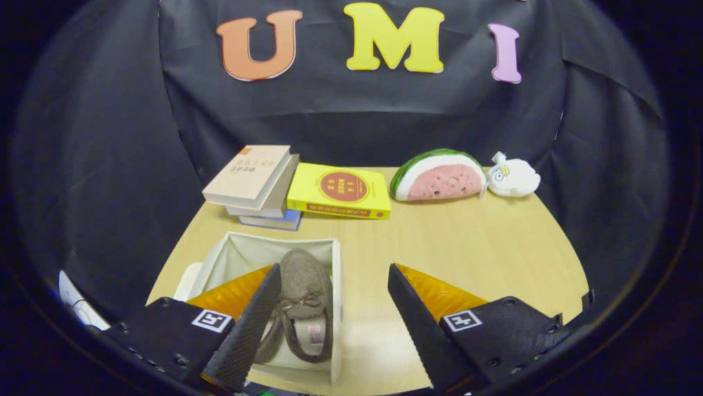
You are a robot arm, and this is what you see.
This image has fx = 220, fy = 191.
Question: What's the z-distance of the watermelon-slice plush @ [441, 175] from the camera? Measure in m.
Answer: 0.567

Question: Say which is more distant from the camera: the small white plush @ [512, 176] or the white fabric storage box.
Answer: small white plush

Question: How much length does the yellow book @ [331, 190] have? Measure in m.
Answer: 0.259

